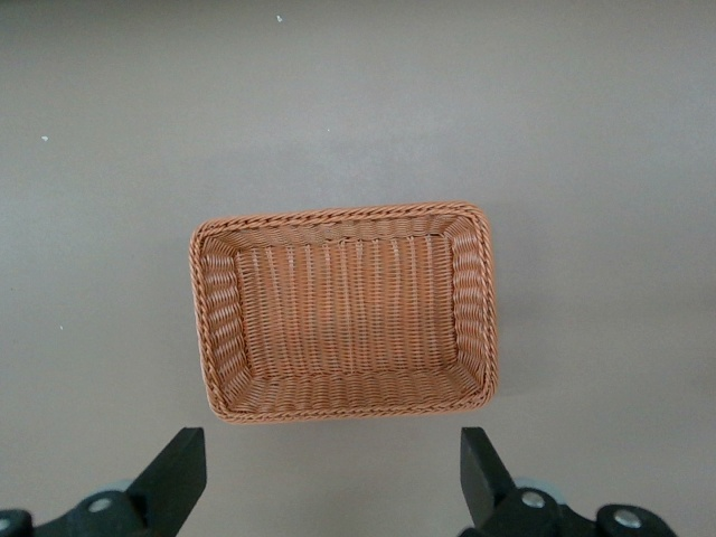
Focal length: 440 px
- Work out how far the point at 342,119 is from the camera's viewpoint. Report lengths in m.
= 0.535
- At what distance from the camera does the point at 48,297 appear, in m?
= 0.564
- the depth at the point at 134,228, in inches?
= 21.8
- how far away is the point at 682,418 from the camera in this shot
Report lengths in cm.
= 56.5
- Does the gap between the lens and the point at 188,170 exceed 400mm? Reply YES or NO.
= YES
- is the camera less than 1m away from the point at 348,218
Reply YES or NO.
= YES
